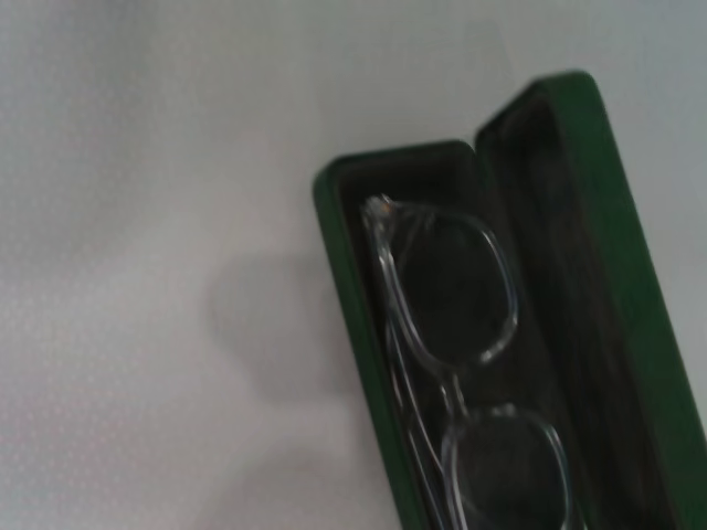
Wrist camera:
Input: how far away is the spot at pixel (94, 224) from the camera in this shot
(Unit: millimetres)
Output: Roughly 206 mm.
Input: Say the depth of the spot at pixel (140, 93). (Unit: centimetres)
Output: Maybe 22.1 cm.
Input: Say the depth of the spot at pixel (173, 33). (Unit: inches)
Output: The spot at pixel (173, 33) sits about 9.1 in away.
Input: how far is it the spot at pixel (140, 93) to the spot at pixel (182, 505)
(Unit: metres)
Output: Roughly 0.131 m.
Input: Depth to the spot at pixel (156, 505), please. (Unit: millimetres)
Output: About 198 mm from the camera.
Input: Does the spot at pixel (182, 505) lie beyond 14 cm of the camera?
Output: Yes.
